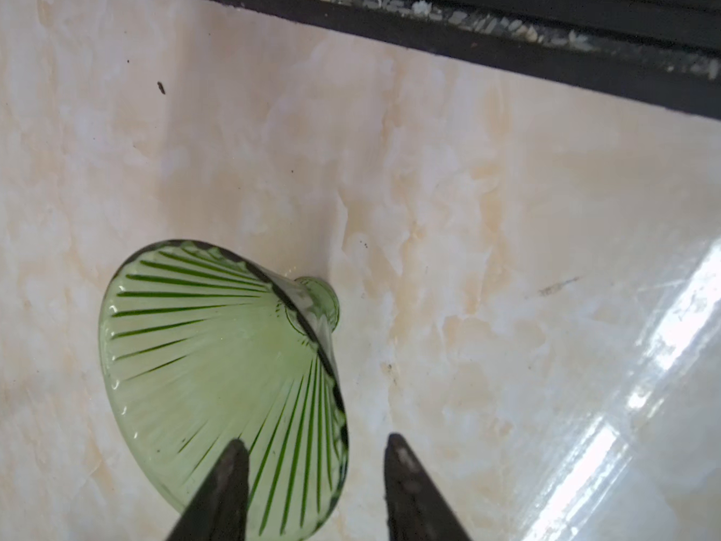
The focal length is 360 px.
Determine whether the green dripper located at column 204, row 368 is positioned at a distance of less than 30 cm from the camera.
a. No b. Yes
=> b.
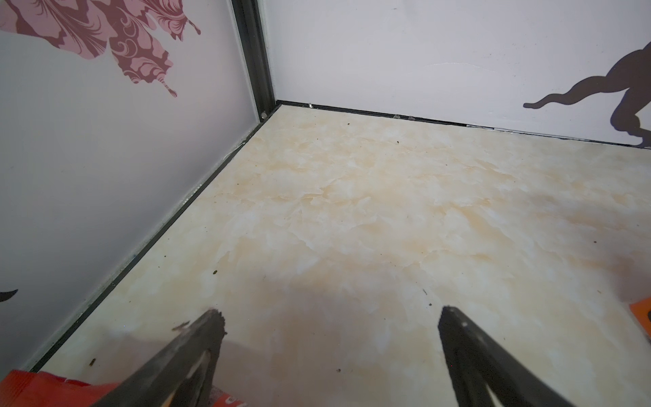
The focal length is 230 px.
Determine whether the spot at column 308, row 187 is positioned at a distance of less than 10 cm from the camera.
a. No b. Yes
=> a.
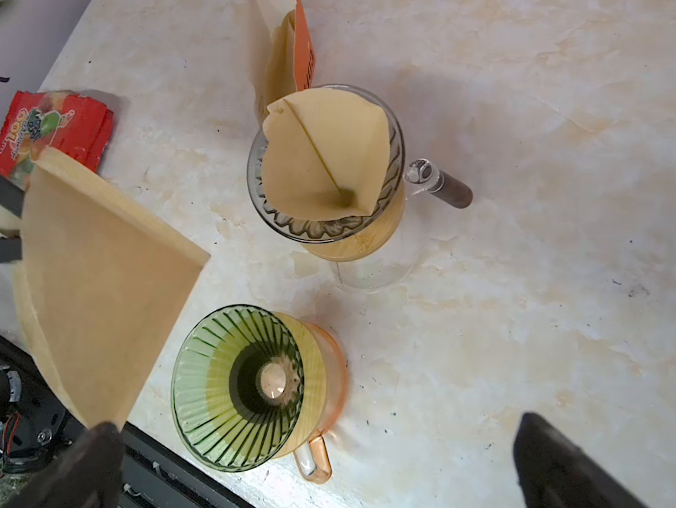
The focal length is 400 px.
Determine whether the folded brown paper coffee filter located at column 99, row 292 is positioned at a distance of less than 40 cm from the camera.
a. No b. Yes
=> b.
